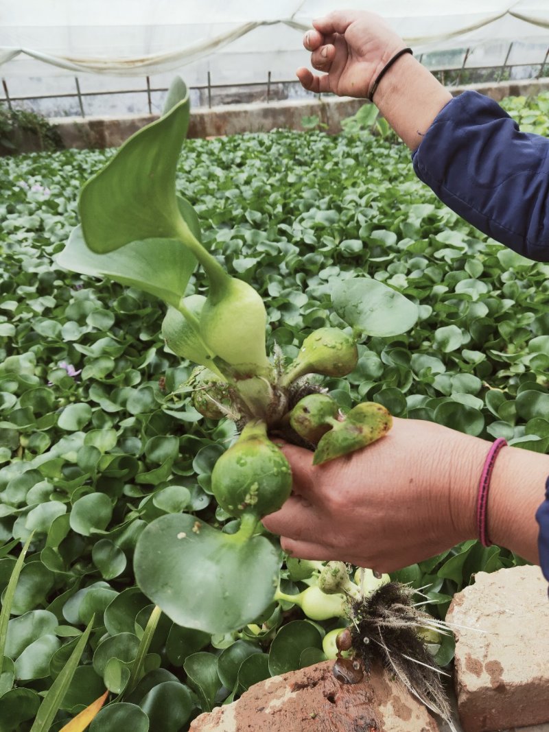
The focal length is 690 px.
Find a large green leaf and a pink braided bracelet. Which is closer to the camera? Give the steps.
Large green leaf: pixel (137, 186), depth ~ 30.7 cm
Pink braided bracelet: pixel (485, 491), depth ~ 37.4 cm
Compare the depths: 30.7 < 37.4
Closer: large green leaf
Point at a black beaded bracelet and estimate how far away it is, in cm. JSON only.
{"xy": [386, 70], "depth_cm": 59.7}
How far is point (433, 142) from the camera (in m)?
0.568
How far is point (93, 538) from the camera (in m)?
0.609
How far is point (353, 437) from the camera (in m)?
0.385
